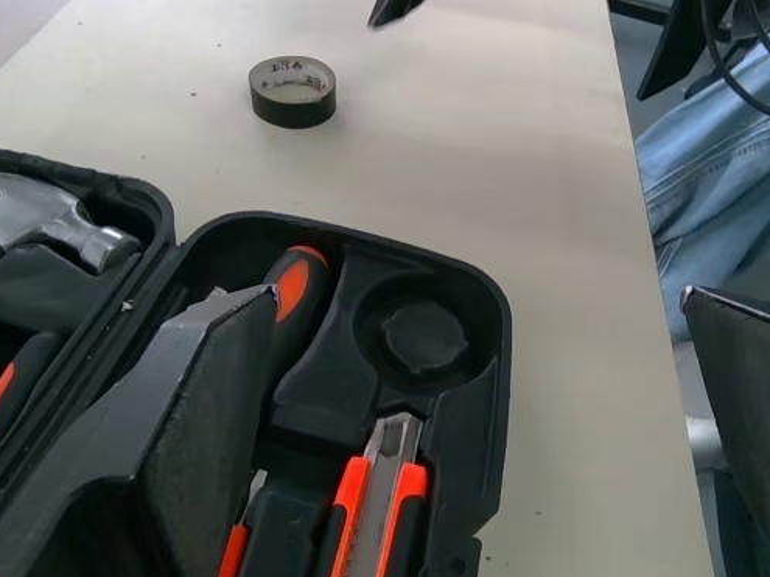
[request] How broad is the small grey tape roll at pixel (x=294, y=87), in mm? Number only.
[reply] 48
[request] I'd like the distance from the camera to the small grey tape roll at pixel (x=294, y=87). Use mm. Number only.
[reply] 359
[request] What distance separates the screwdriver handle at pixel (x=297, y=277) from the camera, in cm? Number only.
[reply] 24.4
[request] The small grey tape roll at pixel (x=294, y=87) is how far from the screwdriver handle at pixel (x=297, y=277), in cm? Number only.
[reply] 16.3
